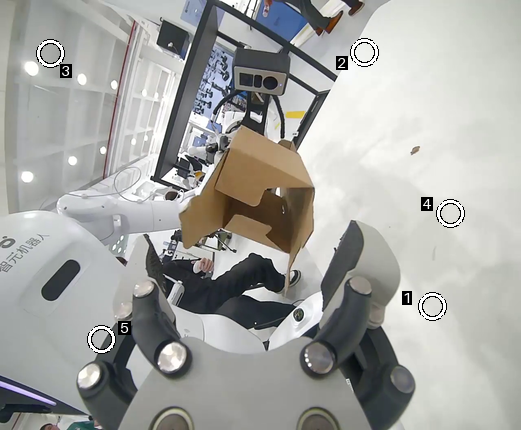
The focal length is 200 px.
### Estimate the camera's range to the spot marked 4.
~20.5 cm

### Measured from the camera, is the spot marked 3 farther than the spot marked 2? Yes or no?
yes

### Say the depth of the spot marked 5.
~28.1 cm

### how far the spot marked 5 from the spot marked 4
~48.0 cm

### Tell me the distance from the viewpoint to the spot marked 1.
~19.3 cm

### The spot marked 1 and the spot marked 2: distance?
~60.9 cm

